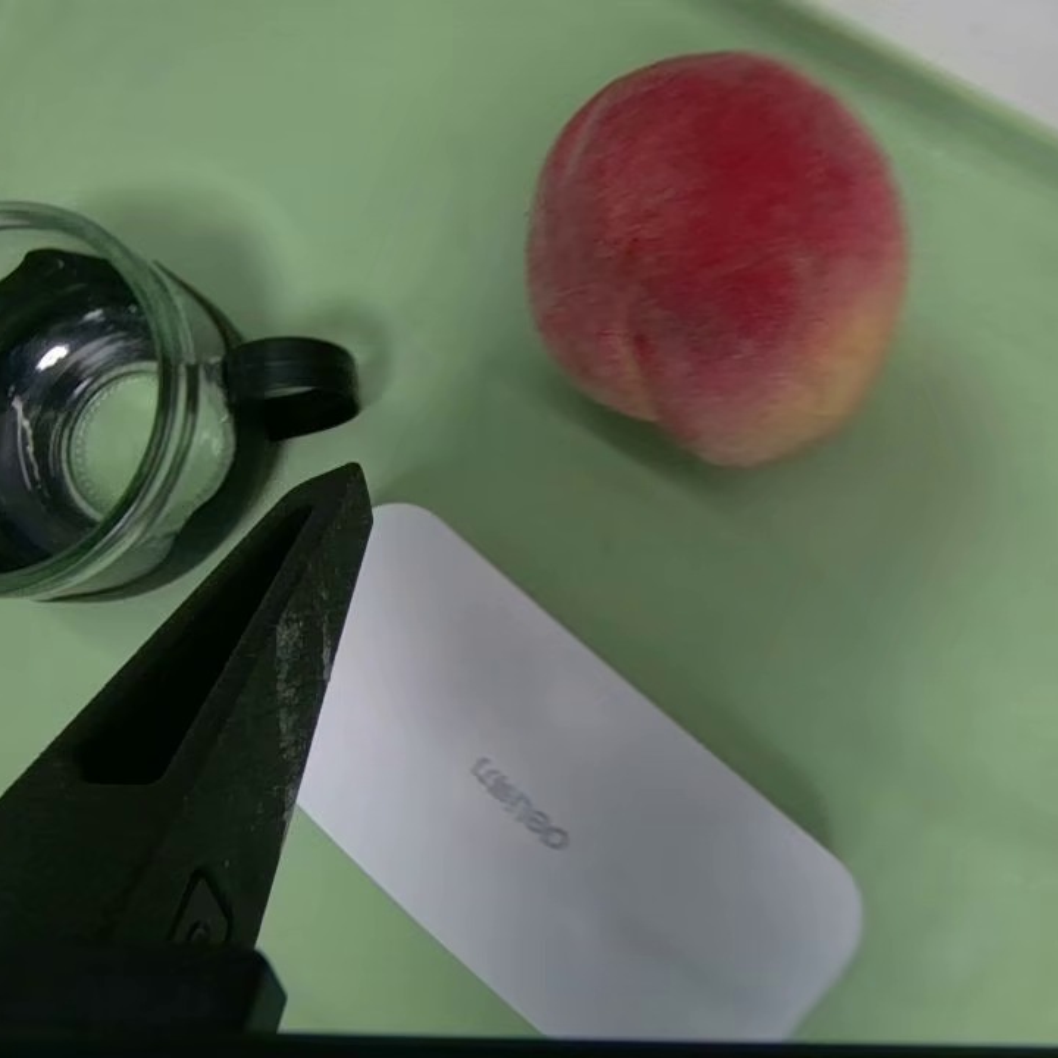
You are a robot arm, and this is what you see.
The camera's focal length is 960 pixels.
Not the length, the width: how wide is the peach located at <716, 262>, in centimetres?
~7.0 centimetres.
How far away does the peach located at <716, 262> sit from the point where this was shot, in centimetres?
~15.4 centimetres.
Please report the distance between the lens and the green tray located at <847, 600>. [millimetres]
~211 millimetres.
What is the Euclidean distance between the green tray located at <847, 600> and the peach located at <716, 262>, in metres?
~0.088 metres.
